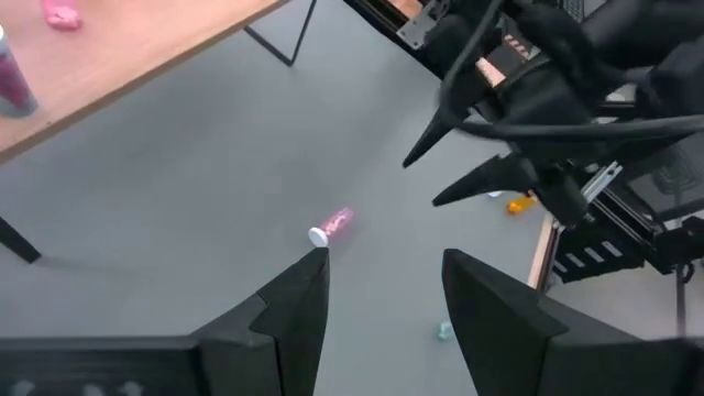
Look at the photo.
What's the left-right separation from the fingertips to the small pink bottle at (321, 232)?
A: 5 cm to the right
B: 5 cm to the left
-> B
Tell me how far into the scene the small pink bottle at (321, 232) sits, measured from the camera.
A: 81 cm
B: 12 cm
C: 43 cm
D: 22 cm
-> C
